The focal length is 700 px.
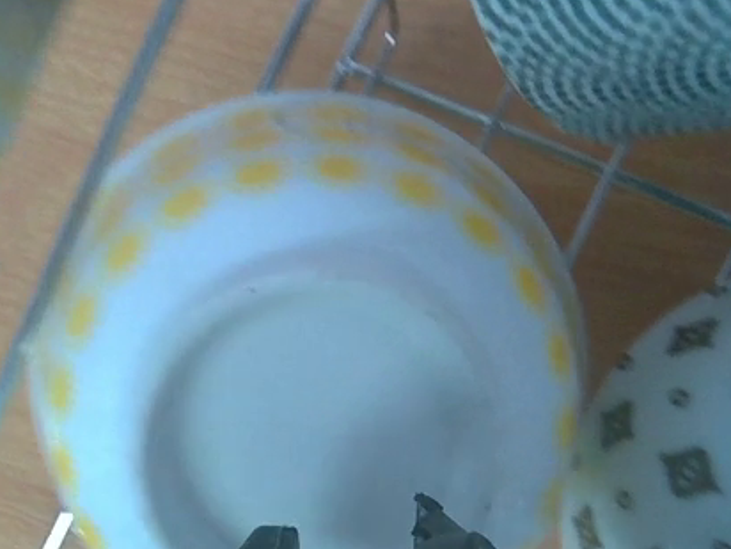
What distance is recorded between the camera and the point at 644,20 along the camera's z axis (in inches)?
4.16

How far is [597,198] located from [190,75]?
0.124 metres

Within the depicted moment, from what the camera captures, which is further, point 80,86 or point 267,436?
point 80,86

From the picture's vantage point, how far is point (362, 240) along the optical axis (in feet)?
0.352

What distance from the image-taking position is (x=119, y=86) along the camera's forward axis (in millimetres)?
220

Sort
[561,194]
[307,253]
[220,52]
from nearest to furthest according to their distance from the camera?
[307,253]
[561,194]
[220,52]

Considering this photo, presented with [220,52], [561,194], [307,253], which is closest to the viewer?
[307,253]

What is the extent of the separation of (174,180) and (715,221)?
13.8 centimetres

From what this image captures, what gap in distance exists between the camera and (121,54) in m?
0.221

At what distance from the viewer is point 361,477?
0.108 m

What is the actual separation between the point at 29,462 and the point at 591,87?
0.194m

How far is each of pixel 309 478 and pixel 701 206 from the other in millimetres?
128

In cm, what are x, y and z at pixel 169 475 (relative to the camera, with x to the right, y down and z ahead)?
(-3.1, 3.2, 10.8)

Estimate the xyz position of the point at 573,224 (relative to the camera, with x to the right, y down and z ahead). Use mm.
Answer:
(55, -13, 187)

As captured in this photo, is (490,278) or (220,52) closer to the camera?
(490,278)

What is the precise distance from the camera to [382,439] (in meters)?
0.109

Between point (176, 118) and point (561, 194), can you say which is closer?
point (561, 194)

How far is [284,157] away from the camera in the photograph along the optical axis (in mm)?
109

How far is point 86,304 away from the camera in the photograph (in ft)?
0.346

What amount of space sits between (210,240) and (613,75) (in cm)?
6.9

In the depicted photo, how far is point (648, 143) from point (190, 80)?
13.3 cm

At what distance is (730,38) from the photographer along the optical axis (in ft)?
0.348

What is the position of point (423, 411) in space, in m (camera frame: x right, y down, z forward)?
(0.009, 0.022, 0.110)
